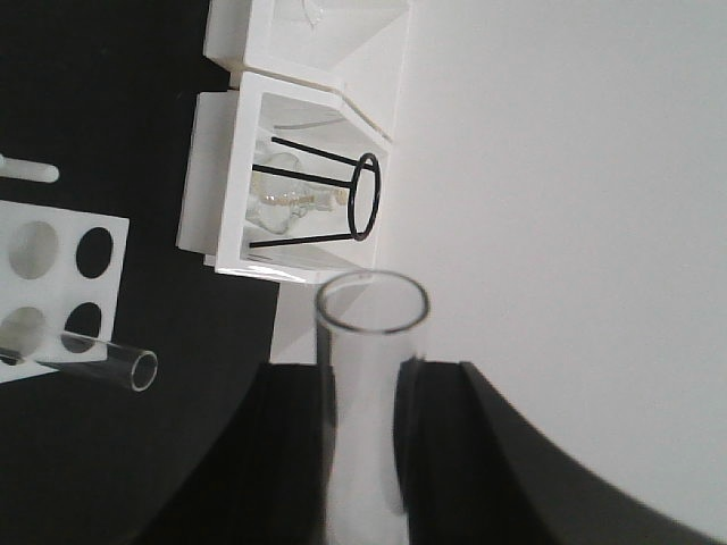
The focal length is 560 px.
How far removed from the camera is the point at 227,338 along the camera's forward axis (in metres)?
0.591

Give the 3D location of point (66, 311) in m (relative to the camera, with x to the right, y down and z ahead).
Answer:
(-0.149, 0.028, 0.286)

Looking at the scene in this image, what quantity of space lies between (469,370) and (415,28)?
1.931ft

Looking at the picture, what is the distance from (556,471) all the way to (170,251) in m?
0.429

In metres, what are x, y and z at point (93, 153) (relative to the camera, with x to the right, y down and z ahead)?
(-0.172, -0.065, 0.362)

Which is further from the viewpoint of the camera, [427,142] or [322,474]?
[427,142]

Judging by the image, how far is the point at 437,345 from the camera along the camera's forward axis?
2.040 feet

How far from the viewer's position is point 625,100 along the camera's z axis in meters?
0.574

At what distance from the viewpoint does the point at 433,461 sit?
85 mm

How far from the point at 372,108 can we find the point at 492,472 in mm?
581

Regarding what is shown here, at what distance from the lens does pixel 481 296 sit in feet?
2.003

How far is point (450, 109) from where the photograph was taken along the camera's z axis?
24.35 inches

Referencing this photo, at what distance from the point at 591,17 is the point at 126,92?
45.8 centimetres

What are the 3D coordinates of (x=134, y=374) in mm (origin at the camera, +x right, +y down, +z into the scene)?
(-113, 59, 280)

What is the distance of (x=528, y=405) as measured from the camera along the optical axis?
60.0 cm

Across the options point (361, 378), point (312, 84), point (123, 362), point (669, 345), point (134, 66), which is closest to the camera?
point (361, 378)

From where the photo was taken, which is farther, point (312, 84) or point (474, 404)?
point (312, 84)

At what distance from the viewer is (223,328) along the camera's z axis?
1.897 feet

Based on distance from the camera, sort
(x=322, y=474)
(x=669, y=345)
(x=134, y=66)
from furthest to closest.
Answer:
1. (x=669, y=345)
2. (x=134, y=66)
3. (x=322, y=474)

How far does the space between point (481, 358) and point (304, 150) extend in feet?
0.947

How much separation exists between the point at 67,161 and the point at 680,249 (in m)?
0.539

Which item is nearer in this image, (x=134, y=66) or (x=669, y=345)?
(x=134, y=66)

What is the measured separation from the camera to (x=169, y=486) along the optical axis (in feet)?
1.720
